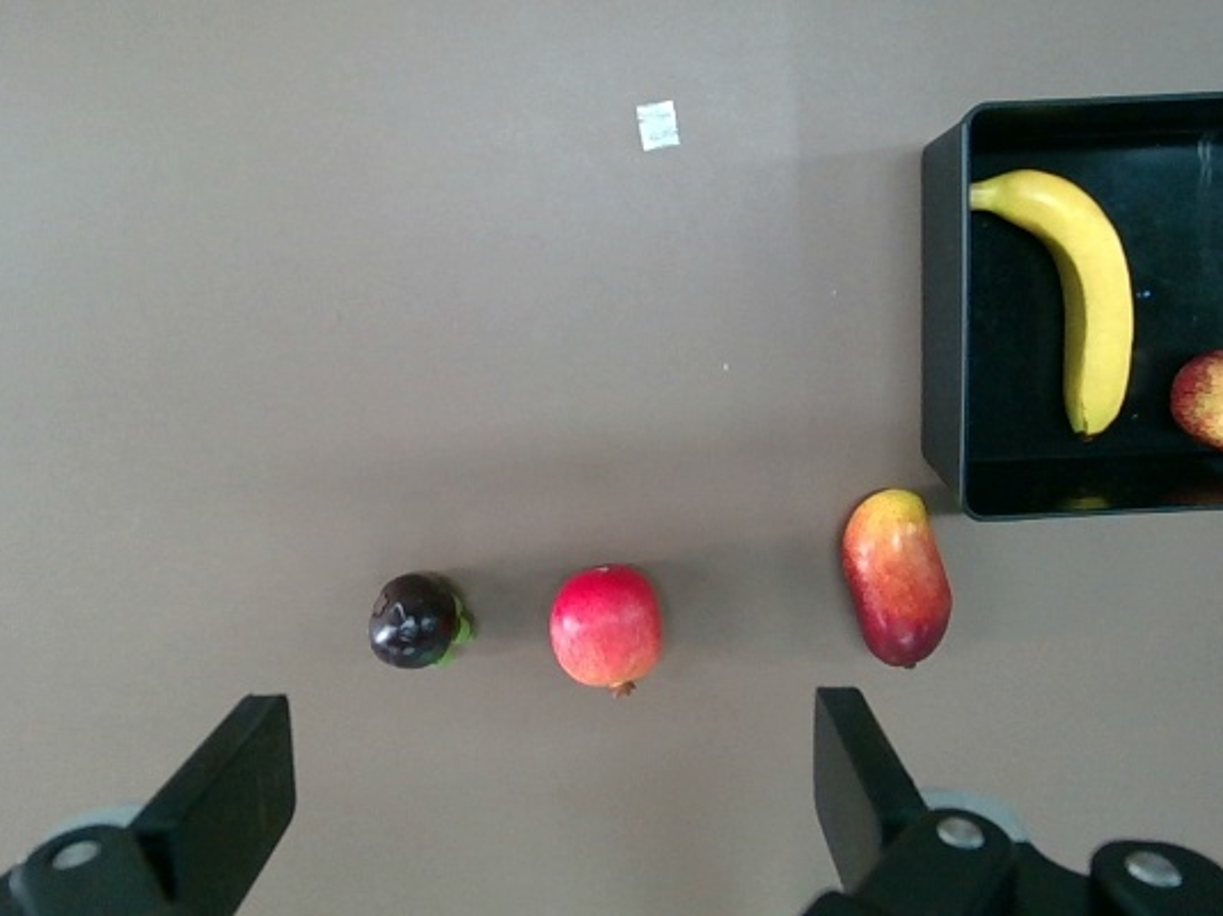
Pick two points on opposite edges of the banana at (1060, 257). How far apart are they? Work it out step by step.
Real span ~ 16.2 cm
Opposite edges: (1021, 170), (1123, 395)
Span in pixels = sqrt((1123 - 1021)**2 + (395 - 170)**2) = 247 px
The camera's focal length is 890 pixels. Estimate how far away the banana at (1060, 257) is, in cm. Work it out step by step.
Depth = focal length * real span / span in pixels = 890 * 16.2 / 247 = 58.4 cm
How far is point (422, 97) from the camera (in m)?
0.586
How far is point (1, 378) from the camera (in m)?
0.618
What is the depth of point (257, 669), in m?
0.648
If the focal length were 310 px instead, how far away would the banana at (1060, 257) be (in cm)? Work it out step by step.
Depth = focal length * real span / span in pixels = 310 * 16.2 / 247 = 20.3 cm
